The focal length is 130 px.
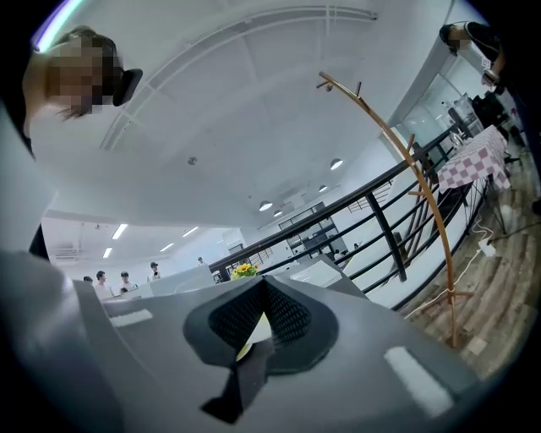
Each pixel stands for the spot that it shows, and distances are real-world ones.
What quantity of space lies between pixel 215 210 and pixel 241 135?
2.35 metres

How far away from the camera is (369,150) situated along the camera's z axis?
343.4 cm

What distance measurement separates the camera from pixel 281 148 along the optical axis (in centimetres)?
372.1

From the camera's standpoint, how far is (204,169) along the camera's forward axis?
3.16m

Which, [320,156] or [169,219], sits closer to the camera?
[169,219]

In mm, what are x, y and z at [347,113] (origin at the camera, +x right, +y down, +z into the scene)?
(2401, -3001, 2846)

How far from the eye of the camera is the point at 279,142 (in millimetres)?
3473

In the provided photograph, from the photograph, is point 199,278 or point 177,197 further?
point 177,197

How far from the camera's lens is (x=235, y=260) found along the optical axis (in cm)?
103.3

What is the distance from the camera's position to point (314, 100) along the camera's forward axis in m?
2.50

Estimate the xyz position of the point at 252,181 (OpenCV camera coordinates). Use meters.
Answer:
(-0.543, -1.213, 4.583)

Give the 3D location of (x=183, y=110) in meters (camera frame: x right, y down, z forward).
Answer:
(-1.495, -1.872, 1.672)

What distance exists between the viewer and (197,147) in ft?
8.26

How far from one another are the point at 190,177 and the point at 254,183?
2.28m

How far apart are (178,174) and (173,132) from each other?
1.19 meters

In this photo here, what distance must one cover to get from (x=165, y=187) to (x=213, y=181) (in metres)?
1.53

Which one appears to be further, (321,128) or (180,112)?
(321,128)

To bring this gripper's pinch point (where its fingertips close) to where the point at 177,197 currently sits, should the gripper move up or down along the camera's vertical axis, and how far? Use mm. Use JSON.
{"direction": "up", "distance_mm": 451}

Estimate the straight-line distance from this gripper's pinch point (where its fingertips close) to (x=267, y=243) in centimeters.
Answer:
89.8

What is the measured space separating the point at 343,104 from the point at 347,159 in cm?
225.3

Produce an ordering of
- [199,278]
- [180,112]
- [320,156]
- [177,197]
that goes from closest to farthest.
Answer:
[199,278] → [180,112] → [177,197] → [320,156]

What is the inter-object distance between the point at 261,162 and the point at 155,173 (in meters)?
2.95

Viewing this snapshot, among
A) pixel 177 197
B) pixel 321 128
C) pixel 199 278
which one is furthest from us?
pixel 321 128

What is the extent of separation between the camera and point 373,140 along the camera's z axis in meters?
3.03

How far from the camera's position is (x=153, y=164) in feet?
7.04

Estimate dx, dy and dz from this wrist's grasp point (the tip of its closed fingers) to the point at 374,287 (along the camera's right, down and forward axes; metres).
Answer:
(0.875, 0.537, 0.671)

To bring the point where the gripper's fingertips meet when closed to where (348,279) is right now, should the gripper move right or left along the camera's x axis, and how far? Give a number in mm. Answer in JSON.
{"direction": "right", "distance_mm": 268}
